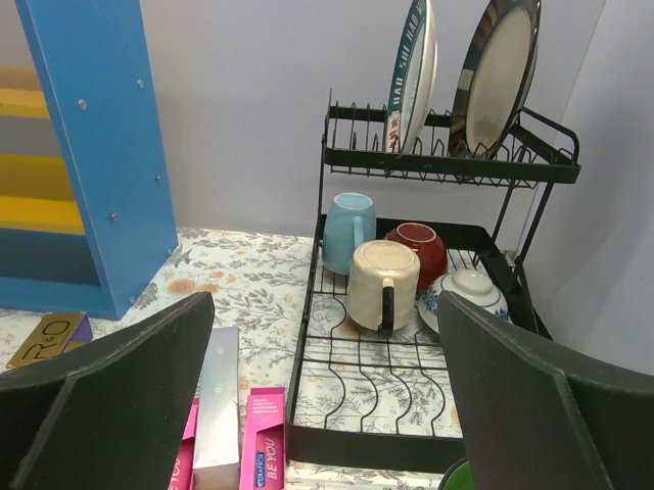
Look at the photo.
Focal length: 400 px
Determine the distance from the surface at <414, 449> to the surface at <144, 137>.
around 19.6 inches
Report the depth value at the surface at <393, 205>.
around 28.4 inches
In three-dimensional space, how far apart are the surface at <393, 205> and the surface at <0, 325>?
around 23.8 inches
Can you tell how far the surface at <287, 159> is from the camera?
around 26.8 inches
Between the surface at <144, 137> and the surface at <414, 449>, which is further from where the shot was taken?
the surface at <144, 137>
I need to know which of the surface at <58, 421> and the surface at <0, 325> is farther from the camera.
the surface at <0, 325>
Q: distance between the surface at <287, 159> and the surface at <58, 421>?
around 25.2 inches
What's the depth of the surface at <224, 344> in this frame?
around 17.6 inches
